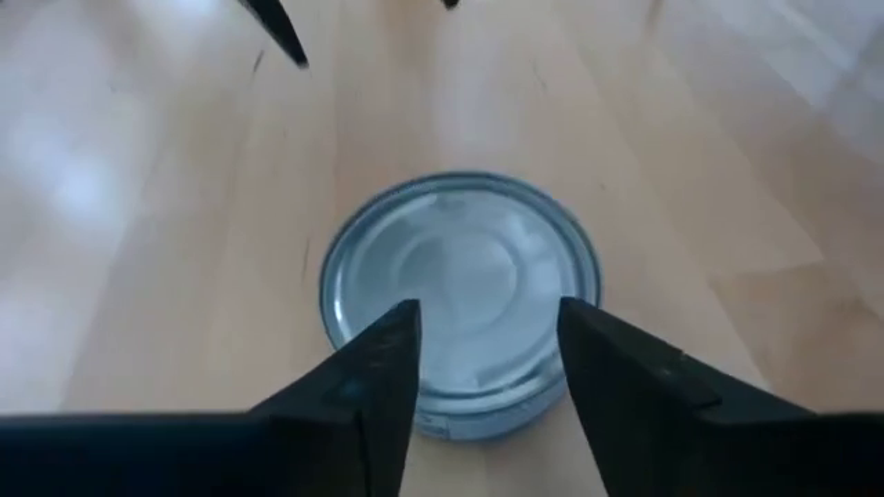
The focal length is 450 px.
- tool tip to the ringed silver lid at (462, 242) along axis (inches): 2.0
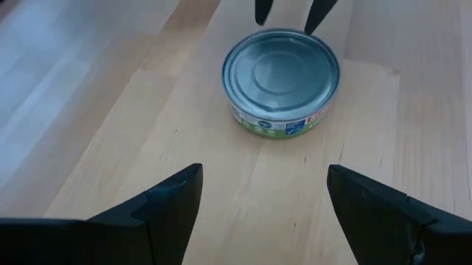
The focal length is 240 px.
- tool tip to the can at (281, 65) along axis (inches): 3.5
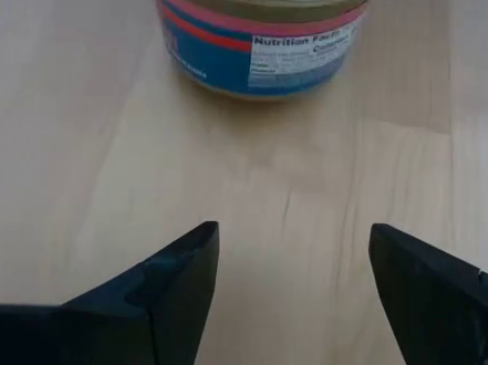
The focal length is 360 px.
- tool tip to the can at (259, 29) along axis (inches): 1.0
